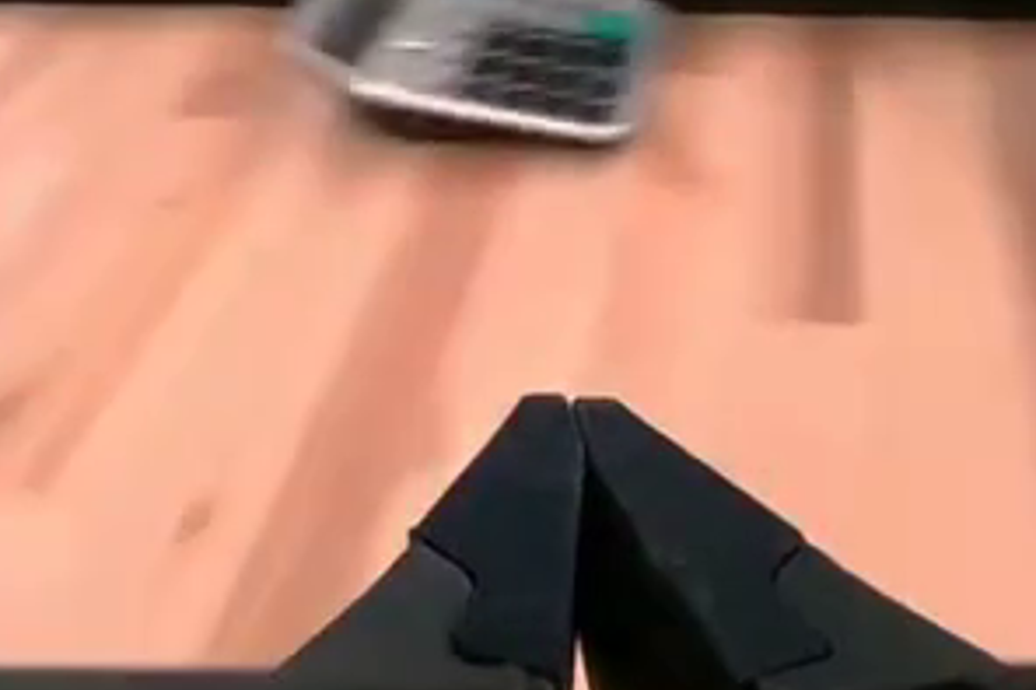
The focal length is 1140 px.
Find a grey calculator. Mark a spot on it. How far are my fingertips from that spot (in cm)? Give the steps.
Where the fingertips would meet: pixel (578, 457), depth ≈ 11.0 cm
Grey calculator: pixel (467, 43), depth ≈ 50.1 cm
Ahead = object depth - fingertip depth = 50.1 - 11.0 = 39.1 cm
Right of the fingertips ≈ -1.3 cm
Down from the fingertips ≈ -11.4 cm
Total distance = sqrt(ahead^2 + right^2 + down^2) = sqrt(39.1^2 + (-1.3)^2 + (-11.4)^2) = 40.7 cm
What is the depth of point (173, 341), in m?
0.397
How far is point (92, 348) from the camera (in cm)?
40.0
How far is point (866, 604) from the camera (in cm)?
6.6
